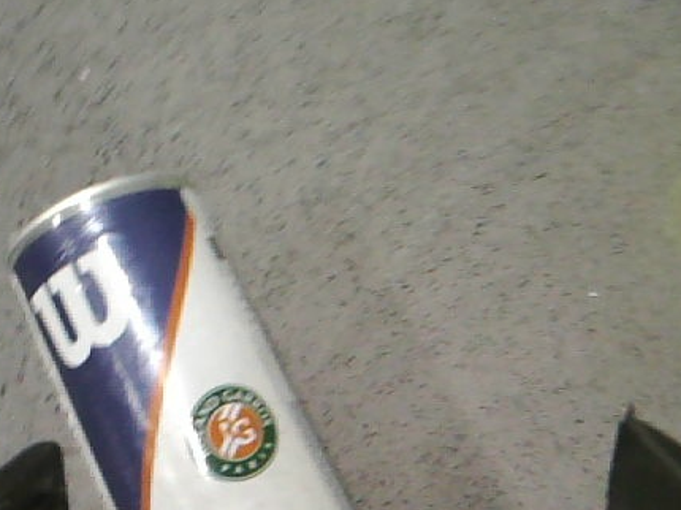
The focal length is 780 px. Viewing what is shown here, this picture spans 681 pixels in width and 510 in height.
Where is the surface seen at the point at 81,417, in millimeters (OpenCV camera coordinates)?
(-84, 53, 252)

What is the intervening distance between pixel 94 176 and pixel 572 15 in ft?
0.93

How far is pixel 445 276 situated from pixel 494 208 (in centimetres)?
4.8

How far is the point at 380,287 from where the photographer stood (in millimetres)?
357

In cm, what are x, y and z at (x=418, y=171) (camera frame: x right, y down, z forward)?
(3.9, -4.1, 38.7)

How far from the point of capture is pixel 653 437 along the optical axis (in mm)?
108

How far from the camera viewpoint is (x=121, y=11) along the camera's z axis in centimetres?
37.7

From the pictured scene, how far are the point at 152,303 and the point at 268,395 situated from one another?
1.89 inches

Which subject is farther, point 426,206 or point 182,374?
point 426,206

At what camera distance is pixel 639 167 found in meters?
0.43

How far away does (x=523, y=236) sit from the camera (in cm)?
38.8

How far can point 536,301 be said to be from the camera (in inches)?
14.81

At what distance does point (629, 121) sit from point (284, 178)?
20.1cm

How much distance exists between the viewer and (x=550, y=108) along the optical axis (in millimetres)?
424

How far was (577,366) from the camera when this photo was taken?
0.37m

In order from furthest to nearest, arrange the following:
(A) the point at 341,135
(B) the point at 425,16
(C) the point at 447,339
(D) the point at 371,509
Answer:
1. (B) the point at 425,16
2. (A) the point at 341,135
3. (C) the point at 447,339
4. (D) the point at 371,509

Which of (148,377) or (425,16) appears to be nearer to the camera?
(148,377)

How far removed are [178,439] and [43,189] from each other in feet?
0.49

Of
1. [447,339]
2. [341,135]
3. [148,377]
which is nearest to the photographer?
[148,377]

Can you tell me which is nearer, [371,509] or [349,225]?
[371,509]

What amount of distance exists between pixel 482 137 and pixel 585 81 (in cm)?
7.8

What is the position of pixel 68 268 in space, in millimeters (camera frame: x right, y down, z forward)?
(-89, 4, 253)

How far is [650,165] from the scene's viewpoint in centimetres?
42.8
